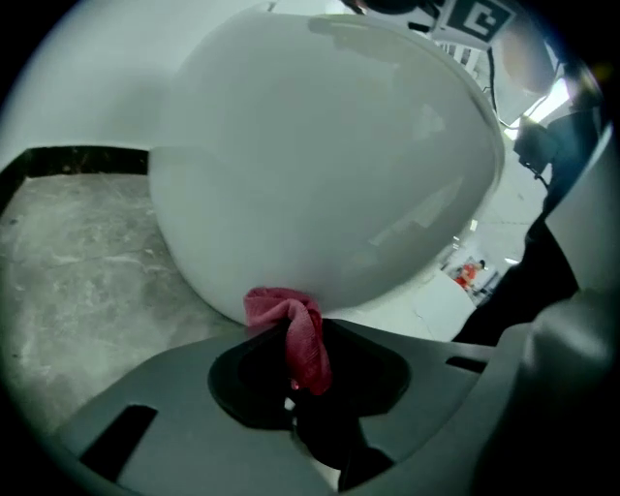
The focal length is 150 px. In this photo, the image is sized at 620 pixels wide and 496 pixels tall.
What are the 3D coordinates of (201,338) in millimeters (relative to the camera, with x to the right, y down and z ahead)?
(-185, 157, 197)

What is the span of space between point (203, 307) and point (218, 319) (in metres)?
0.037

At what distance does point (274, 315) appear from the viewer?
10.4 centimetres

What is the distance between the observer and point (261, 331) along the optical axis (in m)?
0.080

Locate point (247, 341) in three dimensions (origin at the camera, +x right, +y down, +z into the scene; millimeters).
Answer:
(-31, 48, 64)

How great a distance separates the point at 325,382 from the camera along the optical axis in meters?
0.075

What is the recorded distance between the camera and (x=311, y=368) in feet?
0.256

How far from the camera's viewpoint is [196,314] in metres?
0.220

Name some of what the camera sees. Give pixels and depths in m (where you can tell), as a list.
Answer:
- cloth (289, 333): 0.091 m
- bowl (320, 164)

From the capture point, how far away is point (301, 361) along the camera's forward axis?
0.080 m

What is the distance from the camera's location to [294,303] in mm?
101

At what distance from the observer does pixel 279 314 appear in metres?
0.103
